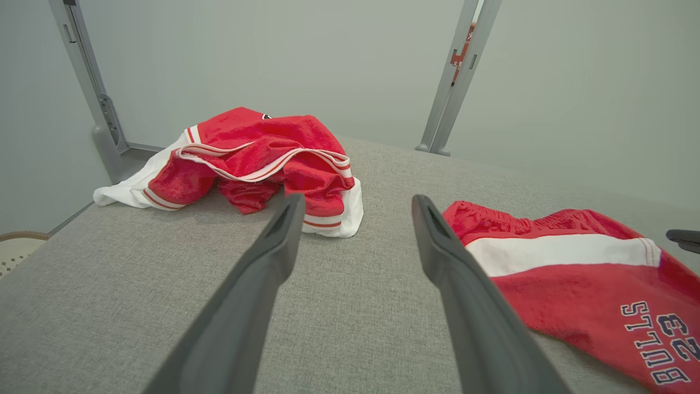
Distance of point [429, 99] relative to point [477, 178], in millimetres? around 384 millimetres
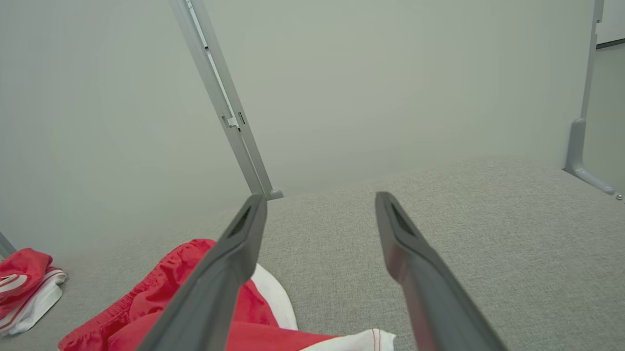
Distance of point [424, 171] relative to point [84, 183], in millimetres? around 1035 millimetres
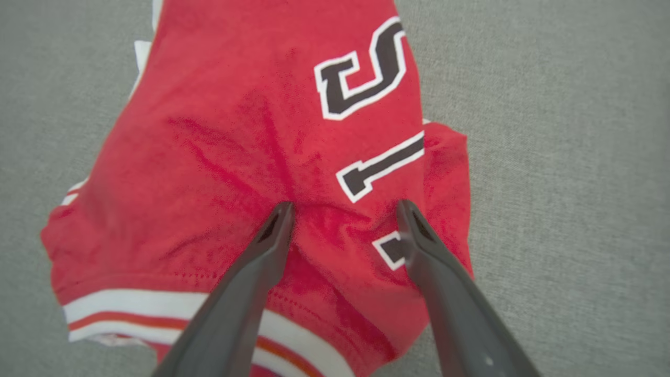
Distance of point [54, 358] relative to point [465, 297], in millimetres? around 221 millimetres
